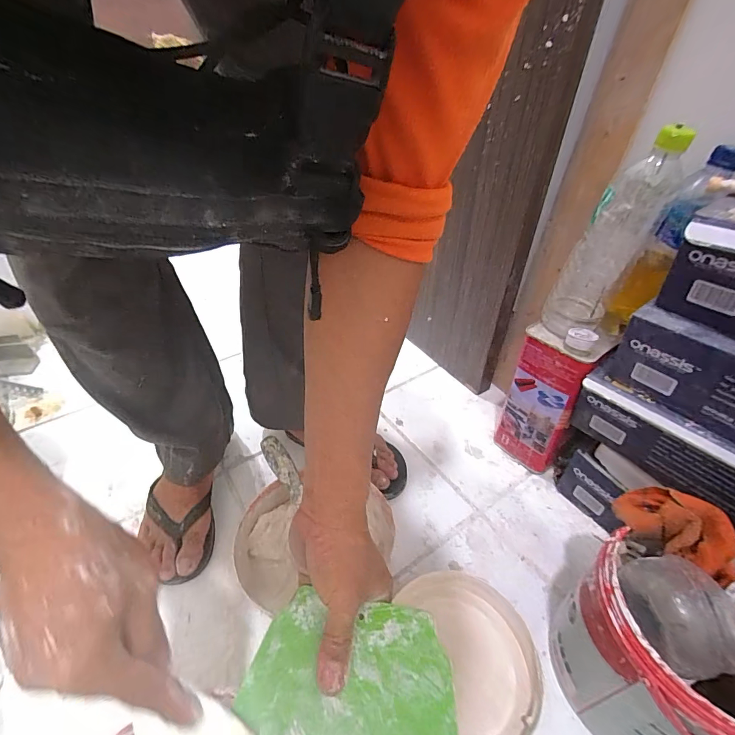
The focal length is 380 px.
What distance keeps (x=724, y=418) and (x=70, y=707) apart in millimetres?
786

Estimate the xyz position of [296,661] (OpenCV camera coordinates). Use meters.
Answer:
(-0.054, 0.222, 0.290)

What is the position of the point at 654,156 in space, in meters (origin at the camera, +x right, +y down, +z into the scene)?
(0.313, -0.229, 0.416)

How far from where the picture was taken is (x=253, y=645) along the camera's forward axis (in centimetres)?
46.5

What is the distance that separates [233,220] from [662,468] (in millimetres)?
578

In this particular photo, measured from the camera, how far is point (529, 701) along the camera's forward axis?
0.412 meters

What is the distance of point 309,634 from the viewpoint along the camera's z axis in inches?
11.77

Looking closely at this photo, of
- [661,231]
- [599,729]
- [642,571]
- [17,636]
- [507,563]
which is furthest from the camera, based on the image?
[507,563]

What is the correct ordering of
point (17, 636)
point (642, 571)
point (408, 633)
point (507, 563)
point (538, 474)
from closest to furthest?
point (17, 636) < point (408, 633) < point (642, 571) < point (507, 563) < point (538, 474)

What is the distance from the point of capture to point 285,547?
53.3 cm

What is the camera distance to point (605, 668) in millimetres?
363

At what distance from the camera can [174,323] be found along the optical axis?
1.652 ft

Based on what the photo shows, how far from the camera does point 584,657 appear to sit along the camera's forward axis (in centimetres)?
39.2

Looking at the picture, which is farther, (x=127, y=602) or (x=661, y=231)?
(x=661, y=231)

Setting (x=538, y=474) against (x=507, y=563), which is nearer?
(x=507, y=563)

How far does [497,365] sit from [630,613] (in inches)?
19.96

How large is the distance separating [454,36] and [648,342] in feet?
1.333

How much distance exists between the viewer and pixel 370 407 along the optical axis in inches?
11.86

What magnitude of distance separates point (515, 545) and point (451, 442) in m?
0.199

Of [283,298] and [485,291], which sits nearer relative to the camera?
[283,298]

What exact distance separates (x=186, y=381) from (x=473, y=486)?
0.475 meters

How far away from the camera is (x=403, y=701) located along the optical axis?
0.870 feet

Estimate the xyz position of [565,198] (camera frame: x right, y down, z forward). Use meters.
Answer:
(0.298, -0.254, 0.577)
